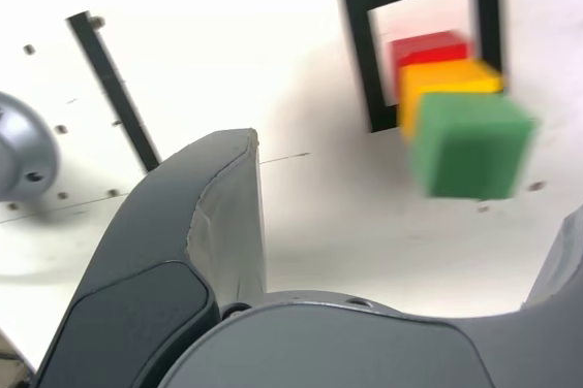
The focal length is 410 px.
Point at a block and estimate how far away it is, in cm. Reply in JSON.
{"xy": [469, 143], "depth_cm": 17.9}
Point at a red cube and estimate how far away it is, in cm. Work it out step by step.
Pixel: (445, 45)
Edges: (394, 70), (457, 34)
Span in the image = √((457 - 394)² + (70 - 34)²) = 73 px
Actual span ≈ 4.5 cm
Distance = focal length × actual span / span in the image = 410 × 4.5 / 73 = 25.3 cm
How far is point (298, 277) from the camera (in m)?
0.39
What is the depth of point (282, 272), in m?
0.39
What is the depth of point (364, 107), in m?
0.30
